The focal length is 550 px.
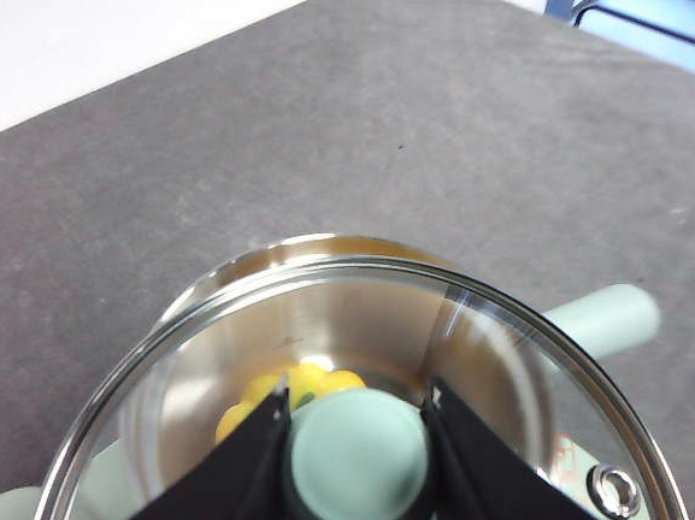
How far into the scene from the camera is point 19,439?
1.070 feet

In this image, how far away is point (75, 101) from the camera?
56.3cm

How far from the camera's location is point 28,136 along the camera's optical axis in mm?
523

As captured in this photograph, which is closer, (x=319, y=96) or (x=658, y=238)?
(x=658, y=238)

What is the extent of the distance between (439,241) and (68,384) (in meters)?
0.288

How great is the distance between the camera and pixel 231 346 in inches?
6.40

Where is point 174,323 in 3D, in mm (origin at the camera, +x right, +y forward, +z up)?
(-48, 154, -18)

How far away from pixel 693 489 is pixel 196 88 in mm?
557

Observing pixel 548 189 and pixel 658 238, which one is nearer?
pixel 658 238

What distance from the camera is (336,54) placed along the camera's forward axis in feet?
2.151

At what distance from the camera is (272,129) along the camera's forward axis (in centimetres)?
54.7

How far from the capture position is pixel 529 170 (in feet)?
1.711

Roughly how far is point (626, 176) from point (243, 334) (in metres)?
0.474

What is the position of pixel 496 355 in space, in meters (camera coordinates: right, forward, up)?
(0.045, 0.165, -0.029)

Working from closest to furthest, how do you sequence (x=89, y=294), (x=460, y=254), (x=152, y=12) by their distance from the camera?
(x=89, y=294)
(x=460, y=254)
(x=152, y=12)

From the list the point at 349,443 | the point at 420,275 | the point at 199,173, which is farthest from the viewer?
the point at 199,173

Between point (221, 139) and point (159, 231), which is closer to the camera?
point (159, 231)

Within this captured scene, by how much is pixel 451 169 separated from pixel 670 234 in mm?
197

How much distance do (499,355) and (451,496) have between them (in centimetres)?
7.5

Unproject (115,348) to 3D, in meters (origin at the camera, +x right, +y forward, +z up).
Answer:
(-0.156, 0.371, -0.060)

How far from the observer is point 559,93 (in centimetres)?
61.8

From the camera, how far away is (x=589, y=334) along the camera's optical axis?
0.822 feet

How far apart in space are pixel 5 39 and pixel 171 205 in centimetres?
20.2
